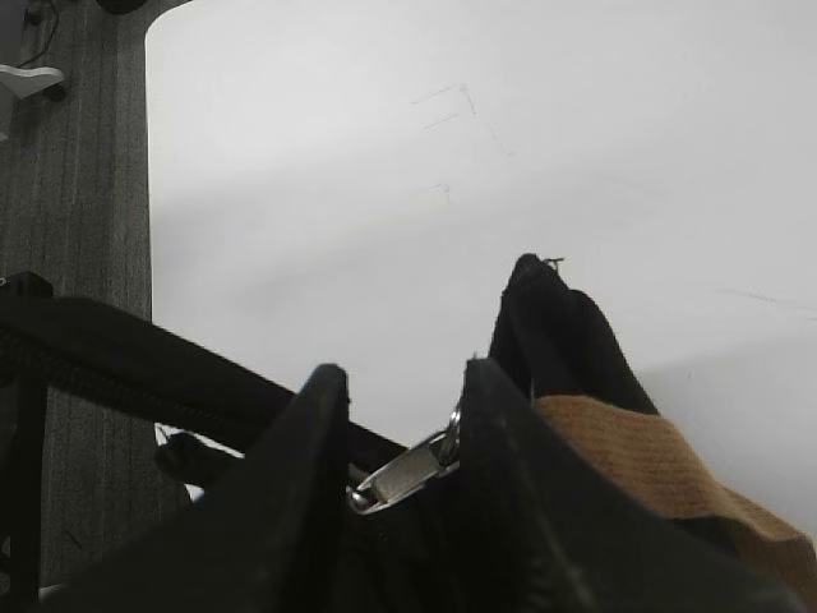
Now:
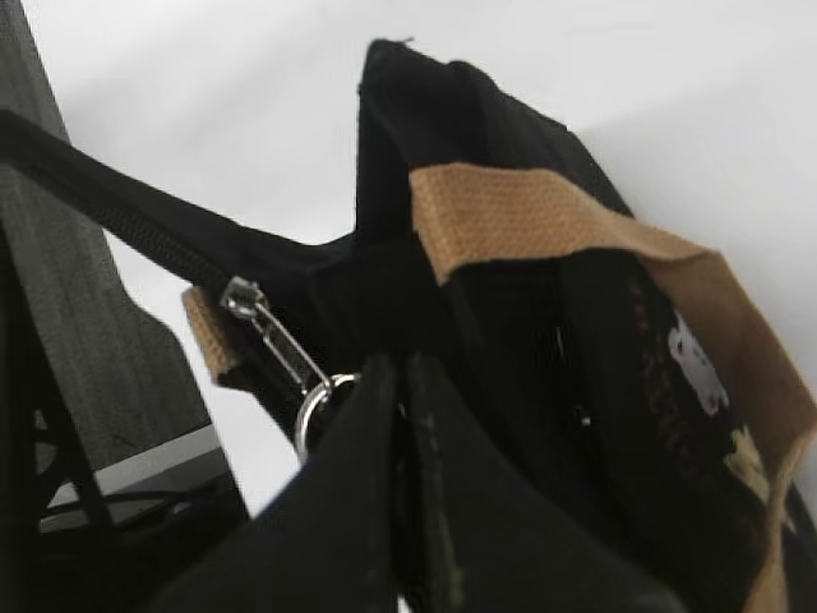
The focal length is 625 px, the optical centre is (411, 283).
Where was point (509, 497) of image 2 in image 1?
on the gripper
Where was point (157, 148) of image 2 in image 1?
[235, 286]
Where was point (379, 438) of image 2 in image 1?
on the gripper
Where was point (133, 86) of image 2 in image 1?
[230, 217]
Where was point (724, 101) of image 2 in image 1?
out of view
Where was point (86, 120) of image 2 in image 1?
[171, 237]
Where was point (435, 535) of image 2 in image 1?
on the gripper
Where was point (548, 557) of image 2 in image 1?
on the gripper
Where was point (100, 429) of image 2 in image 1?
[53, 517]
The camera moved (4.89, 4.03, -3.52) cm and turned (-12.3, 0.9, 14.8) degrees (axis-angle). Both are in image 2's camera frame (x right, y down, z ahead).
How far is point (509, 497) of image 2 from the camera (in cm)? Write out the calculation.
Match in image 1: it moves with the camera, so can't triangulate
Depth by eye ≈ 7.5 cm
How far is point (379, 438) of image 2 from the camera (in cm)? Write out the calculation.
Match in image 1: it moves with the camera, so can't triangulate
Depth by eye ≈ 8.9 cm
